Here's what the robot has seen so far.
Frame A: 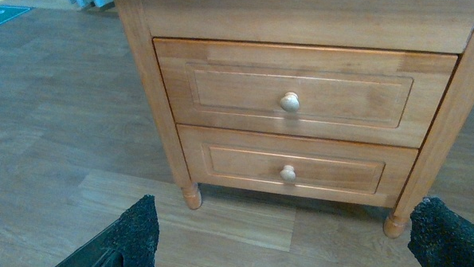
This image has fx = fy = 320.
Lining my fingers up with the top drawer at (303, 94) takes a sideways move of five centimetres right.
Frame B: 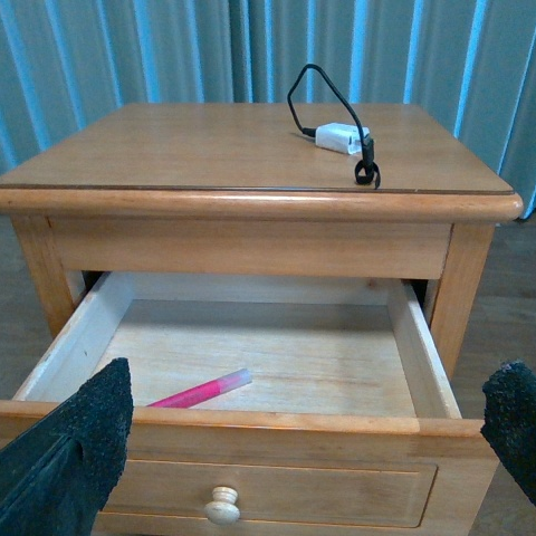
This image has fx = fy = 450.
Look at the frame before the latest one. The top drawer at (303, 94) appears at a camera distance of forty-two centimetres.
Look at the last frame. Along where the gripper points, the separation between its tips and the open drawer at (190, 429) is twelve centimetres.
